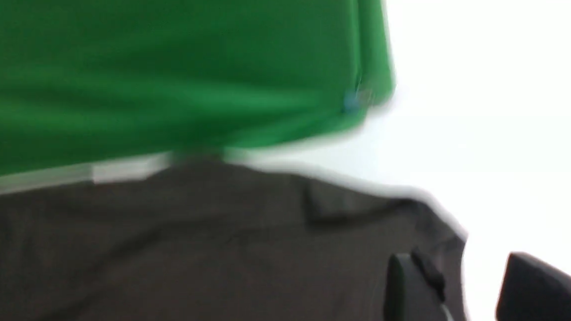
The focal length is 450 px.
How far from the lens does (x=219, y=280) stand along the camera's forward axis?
1.615 ft

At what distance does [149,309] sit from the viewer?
0.480m

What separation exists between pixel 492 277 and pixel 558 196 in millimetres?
139

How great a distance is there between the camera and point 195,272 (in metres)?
0.505

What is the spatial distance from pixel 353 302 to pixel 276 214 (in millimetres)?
147

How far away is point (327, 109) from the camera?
0.632m

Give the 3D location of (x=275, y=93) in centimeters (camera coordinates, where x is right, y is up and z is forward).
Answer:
(-1.3, 9.0, 61.2)

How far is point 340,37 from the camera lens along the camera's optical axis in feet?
1.807

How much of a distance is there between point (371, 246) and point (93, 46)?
0.396 m

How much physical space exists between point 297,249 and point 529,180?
0.282 metres

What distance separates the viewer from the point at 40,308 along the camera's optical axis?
0.499m

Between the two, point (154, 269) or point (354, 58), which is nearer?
point (154, 269)

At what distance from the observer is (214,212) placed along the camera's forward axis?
56.4cm

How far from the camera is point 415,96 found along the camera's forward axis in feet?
2.204

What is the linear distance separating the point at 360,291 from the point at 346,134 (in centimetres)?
24.6

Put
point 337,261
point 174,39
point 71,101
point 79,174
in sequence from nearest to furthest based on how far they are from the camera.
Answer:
1. point 337,261
2. point 174,39
3. point 71,101
4. point 79,174

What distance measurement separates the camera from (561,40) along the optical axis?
2.360 feet

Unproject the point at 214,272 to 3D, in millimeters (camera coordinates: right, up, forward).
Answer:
(-79, -125, 502)

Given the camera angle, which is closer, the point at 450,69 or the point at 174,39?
the point at 174,39

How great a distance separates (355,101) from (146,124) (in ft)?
0.949

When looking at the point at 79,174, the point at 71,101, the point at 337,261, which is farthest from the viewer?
the point at 79,174

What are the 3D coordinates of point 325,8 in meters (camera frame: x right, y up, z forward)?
(0.046, 0.174, 0.519)

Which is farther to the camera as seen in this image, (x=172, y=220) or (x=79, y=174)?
(x=79, y=174)
